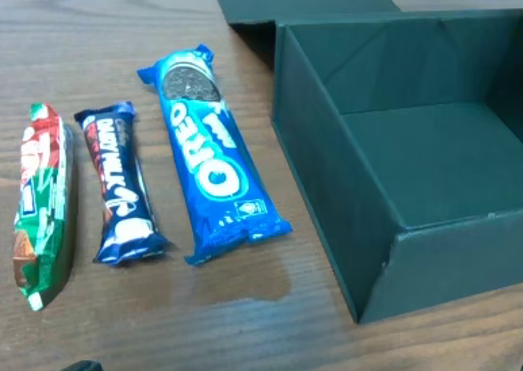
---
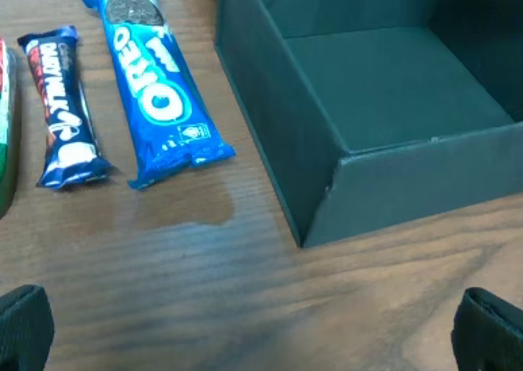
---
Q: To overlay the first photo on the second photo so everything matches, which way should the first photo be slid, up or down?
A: Up
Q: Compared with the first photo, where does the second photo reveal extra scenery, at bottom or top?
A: Bottom
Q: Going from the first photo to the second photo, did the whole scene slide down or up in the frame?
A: Up
